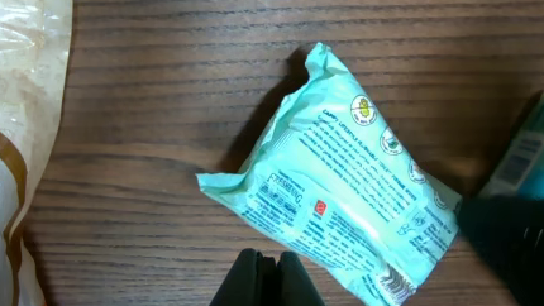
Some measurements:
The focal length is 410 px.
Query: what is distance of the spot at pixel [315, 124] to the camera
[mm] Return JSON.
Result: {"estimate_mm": 162}
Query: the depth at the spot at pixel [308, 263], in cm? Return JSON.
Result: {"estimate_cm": 21.0}
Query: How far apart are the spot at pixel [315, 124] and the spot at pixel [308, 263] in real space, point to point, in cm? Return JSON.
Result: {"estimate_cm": 8.1}
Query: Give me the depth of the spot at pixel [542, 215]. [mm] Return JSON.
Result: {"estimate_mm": 144}
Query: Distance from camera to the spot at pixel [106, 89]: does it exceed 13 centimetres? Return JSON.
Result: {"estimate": true}
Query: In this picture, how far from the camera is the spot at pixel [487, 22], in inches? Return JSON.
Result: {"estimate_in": 8.0}
